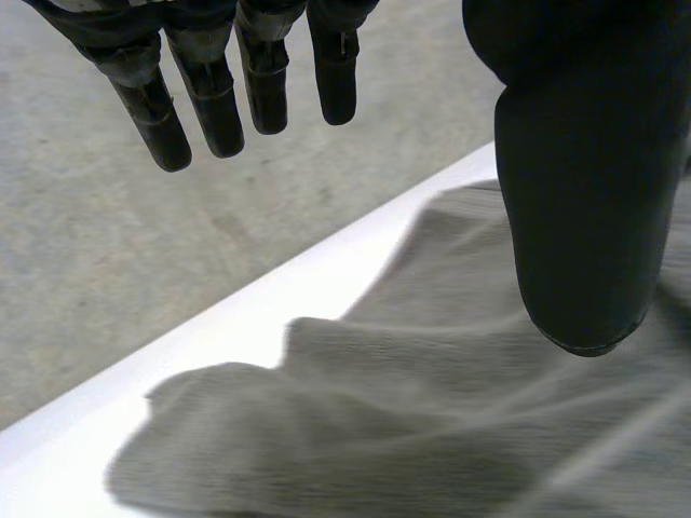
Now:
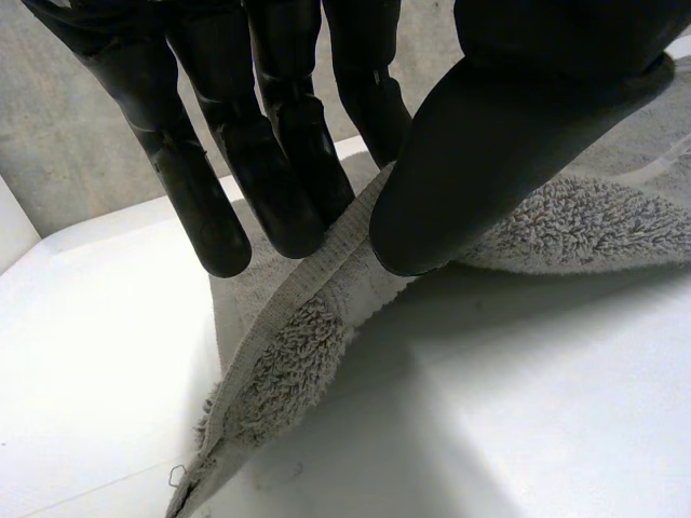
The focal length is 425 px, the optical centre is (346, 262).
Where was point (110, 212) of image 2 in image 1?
out of view
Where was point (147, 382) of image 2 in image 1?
out of view
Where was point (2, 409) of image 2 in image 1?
out of view
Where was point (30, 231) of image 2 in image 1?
out of view
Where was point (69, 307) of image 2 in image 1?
out of view
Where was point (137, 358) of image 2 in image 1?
out of view
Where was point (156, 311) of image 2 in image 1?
out of view
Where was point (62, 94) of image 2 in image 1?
out of view
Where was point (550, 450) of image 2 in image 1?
out of view
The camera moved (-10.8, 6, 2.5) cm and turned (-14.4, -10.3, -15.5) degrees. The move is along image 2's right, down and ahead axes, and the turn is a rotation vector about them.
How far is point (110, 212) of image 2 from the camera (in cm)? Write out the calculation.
Same point in image 1: out of view, so can't triangulate
Depth ≈ 63.9 cm
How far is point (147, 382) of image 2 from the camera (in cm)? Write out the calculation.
Same point in image 1: out of view, so can't triangulate
Depth ≈ 25.5 cm
